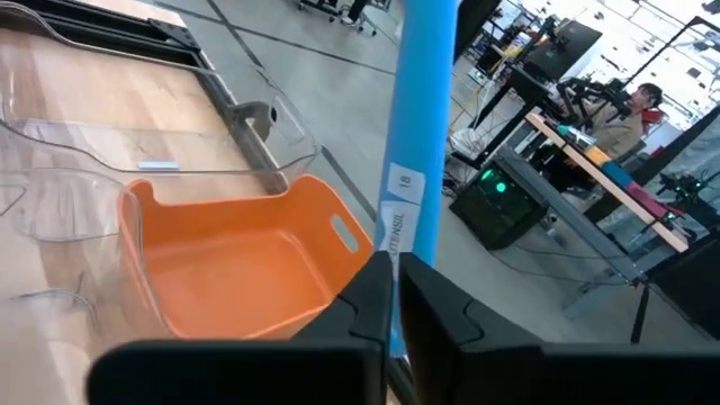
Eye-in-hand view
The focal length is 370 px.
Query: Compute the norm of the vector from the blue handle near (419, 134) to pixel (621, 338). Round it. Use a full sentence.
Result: The distance from the blue handle near (419, 134) to pixel (621, 338) is 3.7m.
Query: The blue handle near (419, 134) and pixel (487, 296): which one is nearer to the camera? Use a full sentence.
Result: Comparing the blue handle near (419, 134) and pixel (487, 296), the smaller distance from the camera belongs to the blue handle near (419, 134).
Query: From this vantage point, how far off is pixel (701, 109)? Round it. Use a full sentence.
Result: The photo places pixel (701, 109) at a depth of 3.4m.
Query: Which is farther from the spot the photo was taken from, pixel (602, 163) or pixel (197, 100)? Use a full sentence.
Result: Out of pixel (602, 163) and pixel (197, 100), the one further from the camera is pixel (602, 163).
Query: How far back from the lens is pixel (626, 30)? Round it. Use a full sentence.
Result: The estimated depth of pixel (626, 30) from the camera is 3.7m.
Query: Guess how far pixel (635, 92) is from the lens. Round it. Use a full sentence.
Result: Relative to the camera, pixel (635, 92) sits at a depth of 3.2m.
